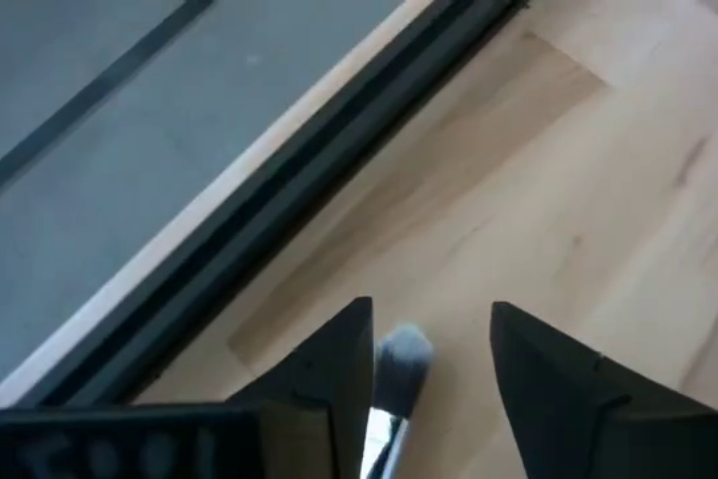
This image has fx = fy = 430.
- Per the end effector's camera, does it need to go up or down to point at the brush at (404, 350)?
- Down.
- Give the depth of the brush at (404, 350) relative to the camera. No need to be exact.
- 15 centimetres.
